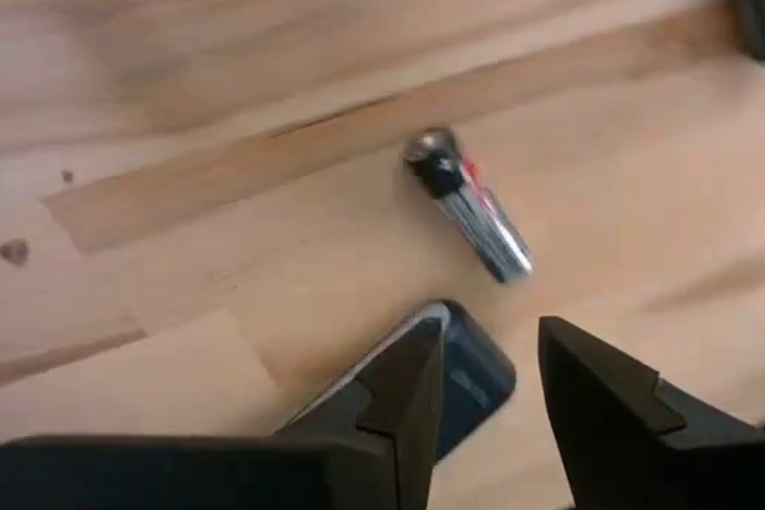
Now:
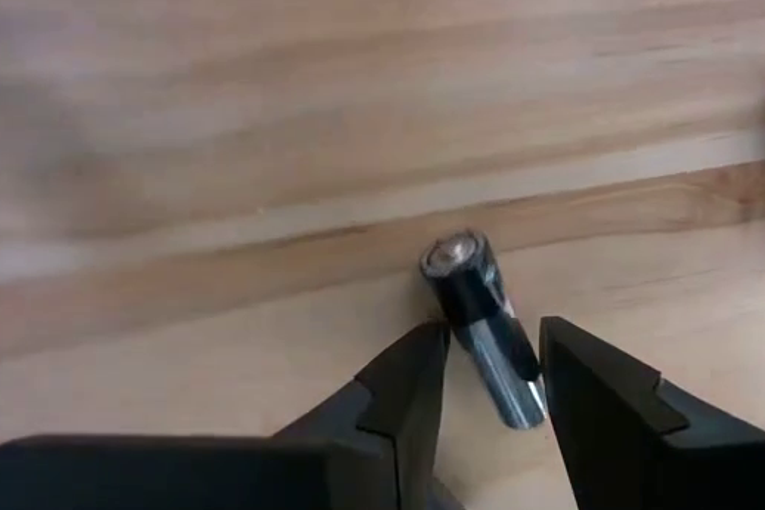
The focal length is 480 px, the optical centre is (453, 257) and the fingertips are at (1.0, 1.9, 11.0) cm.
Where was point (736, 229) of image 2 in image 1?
[688, 71]
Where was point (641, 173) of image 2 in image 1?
[602, 27]
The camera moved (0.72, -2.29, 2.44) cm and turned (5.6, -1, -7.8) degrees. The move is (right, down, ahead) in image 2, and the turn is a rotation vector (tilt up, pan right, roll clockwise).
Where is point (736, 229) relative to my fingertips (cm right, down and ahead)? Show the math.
In image 1: (688, 71)
Lens distortion: small
With the camera's turn undone = (688, 71) rotated by (-5.6, 1, 7.8) degrees = (711, 155)
Disparity in y = 155 - 229 = -74 px
Pixels from centre = 155 - 257 = -102 px
Depth = (focal length × move down - pixels from centre × move ahead) / disparity = (480 × (-2.29) - (-102) × 2.44) / (-74) = (-1099.2 - (-248.88)) / (-74) = -850.32 / (-74) = 11.5 cm
Right of the camera = (x - centre x) × depth / focal length = (736 - 453) × 11.5 / 480 = 6.8 cm
Down from the camera = (y - centre y) × depth / focal length = (229 - 257) × 11.5 / 480 = -0.7 cm
Offset = (right, down, depth) - fingertips = (6.8, -0.7, 11.5) - (1.0, 1.9, 11.0) = (5.8, -2.6, 0.5) cm
Between the fingers? no
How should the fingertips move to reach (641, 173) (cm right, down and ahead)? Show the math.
In image 1: (602, 27)
Lens distortion: small
With the camera's turn undone = (602, 27) rotated by (-5.6, 1, 7.8) degrees = (631, 103)
Disparity in y = 103 - 173 = -70 px
Pixels from centre = 103 - 257 = -154 px
Depth = (focal length × move down - pixels from centre × move ahead) / disparity = (480 × (-2.29) - (-154) × 2.44) / (-70) = (-1099.2 - (-375.76)) / (-70) = -723.44 / (-70) = 10.3 cm
Right of the camera = (x - centre x) × depth / focal length = (641 - 453) × 10.3 / 480 = 4.0 cm
Down from the camera = (y - centre y) × depth / focal length = (173 - 257) × 10.3 / 480 = -1.8 cm
Offset = (right, down, depth) - fingertips = (4.0, -1.8, 10.3) - (1.0, 1.9, 11.0) = (3.0, -3.7, -0.7) cm
Between the fingers? no
